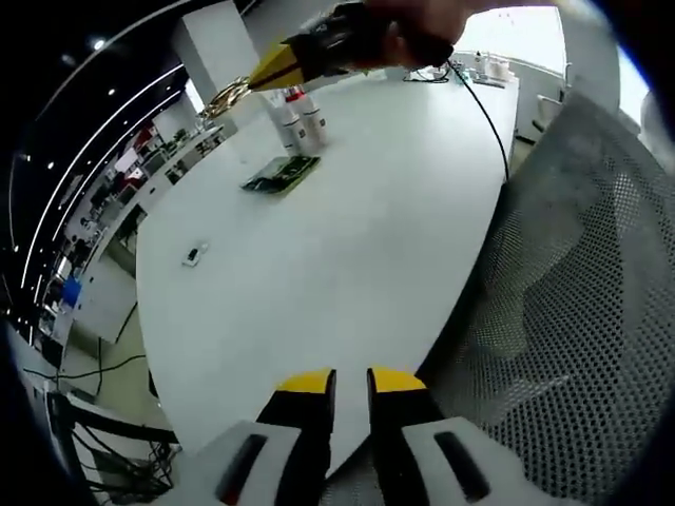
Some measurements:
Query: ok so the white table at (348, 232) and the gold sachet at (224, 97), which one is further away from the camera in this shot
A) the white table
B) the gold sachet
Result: A)
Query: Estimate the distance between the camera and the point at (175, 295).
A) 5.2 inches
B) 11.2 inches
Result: B)
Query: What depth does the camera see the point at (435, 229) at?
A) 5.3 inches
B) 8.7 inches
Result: B)
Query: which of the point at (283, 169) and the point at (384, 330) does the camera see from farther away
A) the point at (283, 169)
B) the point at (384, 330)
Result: A)
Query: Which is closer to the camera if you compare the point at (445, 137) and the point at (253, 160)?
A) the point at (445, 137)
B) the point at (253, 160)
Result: A)
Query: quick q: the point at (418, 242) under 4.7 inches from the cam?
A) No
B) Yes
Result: A)
